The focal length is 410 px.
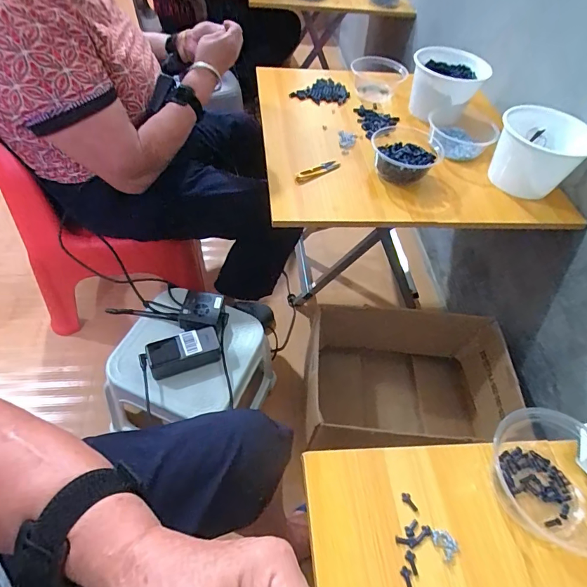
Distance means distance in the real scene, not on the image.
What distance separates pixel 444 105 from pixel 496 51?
11.90 inches

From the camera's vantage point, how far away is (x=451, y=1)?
1201 millimetres

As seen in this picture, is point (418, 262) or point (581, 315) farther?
point (418, 262)

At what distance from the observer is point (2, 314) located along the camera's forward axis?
3.761 feet

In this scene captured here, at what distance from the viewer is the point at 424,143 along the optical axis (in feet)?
2.704

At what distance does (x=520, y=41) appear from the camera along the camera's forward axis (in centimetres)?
95.4

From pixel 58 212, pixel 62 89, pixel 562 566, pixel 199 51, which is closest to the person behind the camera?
pixel 562 566

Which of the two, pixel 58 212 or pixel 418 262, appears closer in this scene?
pixel 58 212

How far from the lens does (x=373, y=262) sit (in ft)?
4.192

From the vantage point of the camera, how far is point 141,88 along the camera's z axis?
0.769m

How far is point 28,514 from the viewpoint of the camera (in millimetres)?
235

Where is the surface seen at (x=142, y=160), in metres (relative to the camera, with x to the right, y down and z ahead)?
(-0.276, -0.242, 0.724)

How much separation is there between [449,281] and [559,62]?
62.8cm

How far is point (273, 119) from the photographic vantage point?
0.947m

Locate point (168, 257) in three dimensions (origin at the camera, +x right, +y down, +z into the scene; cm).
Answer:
(-31.7, -9.2, 101.8)

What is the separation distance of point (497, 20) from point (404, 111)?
0.349 meters

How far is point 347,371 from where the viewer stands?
1.092 metres

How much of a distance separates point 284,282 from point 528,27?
0.879m

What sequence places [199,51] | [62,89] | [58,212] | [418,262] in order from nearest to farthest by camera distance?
1. [62,89]
2. [199,51]
3. [58,212]
4. [418,262]

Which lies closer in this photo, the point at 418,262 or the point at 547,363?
the point at 547,363

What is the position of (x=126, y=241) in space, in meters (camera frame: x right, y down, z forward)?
(-0.390, -0.122, 0.933)

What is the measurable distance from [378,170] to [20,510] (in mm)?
769

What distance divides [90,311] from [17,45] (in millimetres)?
747
